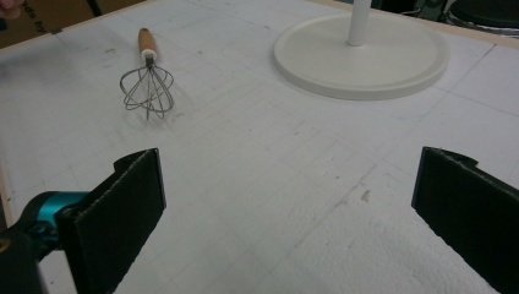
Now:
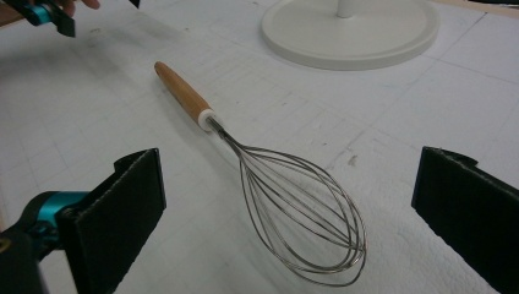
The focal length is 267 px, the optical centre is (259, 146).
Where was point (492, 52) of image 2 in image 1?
[503, 85]
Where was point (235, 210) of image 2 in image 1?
[248, 244]
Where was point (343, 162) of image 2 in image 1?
[356, 197]
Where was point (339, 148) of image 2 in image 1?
[352, 182]
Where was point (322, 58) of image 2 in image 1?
[334, 87]
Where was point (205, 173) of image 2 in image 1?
[218, 203]
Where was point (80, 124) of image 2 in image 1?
[95, 147]
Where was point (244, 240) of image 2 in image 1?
[257, 277]
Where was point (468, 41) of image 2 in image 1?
[478, 73]
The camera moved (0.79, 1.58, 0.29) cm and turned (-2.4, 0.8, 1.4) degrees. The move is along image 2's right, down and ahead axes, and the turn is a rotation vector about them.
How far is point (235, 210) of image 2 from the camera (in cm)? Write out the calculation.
Same point in image 1: (248, 244)
Lens distortion: small
Without the rotation = (248, 244) rotated by (2.4, -0.8, -1.4) degrees = (247, 232)
Shift in y = 232 - 210 = 22 px
Pixels from centre = 232 - 146 = 86 px
Depth = (focal length * move down - pixels from centre * move ahead) / shift = (267 * 1.58 - 86 * 0.29) / 22 = (421.86 - 24.94) / 22 = 396.92 / 22 = 18.0 cm
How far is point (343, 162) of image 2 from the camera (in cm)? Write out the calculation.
Same point in image 1: (356, 197)
Lens distortion: small
Without the rotation = (356, 197) rotated by (2.4, -0.8, -1.4) degrees = (352, 183)
Shift in y = 183 - 162 = 21 px
Pixels from centre = 183 - 146 = 37 px
Depth = (focal length * move down - pixels from centre * move ahead) / shift = (267 * 1.58 - 37 * 0.29) / 21 = (421.86 - 10.73) / 21 = 411.13 / 21 = 19.6 cm
